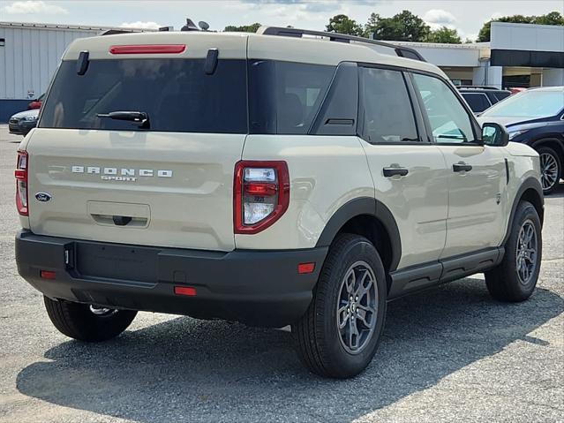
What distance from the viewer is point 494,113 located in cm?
1543

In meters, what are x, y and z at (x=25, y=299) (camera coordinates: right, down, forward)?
(-2.05, 0.70, 6.96)

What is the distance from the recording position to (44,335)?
5.96m

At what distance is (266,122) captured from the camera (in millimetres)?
4602

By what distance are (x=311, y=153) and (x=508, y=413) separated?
1.72m

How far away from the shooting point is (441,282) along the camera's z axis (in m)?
6.11

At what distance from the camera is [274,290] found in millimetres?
4562

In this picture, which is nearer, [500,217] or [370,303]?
[370,303]

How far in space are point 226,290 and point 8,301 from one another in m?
3.03

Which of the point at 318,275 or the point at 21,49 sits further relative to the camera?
the point at 21,49

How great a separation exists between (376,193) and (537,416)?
5.07ft

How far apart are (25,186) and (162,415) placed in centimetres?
166

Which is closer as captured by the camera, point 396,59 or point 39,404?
point 39,404

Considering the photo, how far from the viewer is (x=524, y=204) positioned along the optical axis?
7.25 m

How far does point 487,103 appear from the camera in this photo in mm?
21409

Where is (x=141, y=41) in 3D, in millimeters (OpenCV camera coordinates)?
(-807, -974, 5015)

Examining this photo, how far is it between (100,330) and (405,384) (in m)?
2.08

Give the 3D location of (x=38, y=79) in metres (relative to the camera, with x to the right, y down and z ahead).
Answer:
(-12.02, -6.53, 43.03)

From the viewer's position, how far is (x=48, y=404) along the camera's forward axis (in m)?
4.63

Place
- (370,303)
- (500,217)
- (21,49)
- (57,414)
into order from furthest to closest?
(21,49) → (500,217) → (370,303) → (57,414)

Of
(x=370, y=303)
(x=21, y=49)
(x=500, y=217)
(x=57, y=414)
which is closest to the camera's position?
(x=57, y=414)

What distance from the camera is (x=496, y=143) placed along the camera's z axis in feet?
22.1

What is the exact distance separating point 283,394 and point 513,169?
3.12 m
